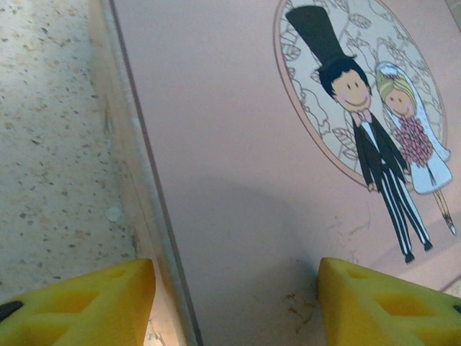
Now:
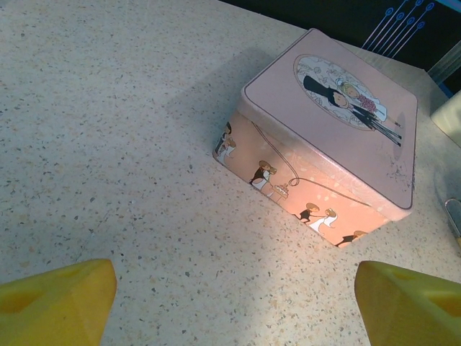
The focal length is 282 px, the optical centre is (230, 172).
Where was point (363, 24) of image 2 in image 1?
out of view
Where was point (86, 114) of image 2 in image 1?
out of view
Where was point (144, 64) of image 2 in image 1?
out of view
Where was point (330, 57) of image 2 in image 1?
out of view
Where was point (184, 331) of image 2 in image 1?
out of view
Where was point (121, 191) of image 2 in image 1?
out of view
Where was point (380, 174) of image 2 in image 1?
hidden
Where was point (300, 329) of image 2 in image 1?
out of view
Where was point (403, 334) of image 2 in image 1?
on the gripper
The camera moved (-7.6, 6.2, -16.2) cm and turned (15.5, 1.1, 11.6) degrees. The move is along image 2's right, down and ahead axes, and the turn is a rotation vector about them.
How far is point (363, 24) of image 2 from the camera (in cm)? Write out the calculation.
Same point in image 1: out of view, so can't triangulate
Depth ≈ 65.7 cm
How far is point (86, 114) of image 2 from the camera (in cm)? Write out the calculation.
Same point in image 1: out of view, so can't triangulate
Depth ≈ 27.1 cm
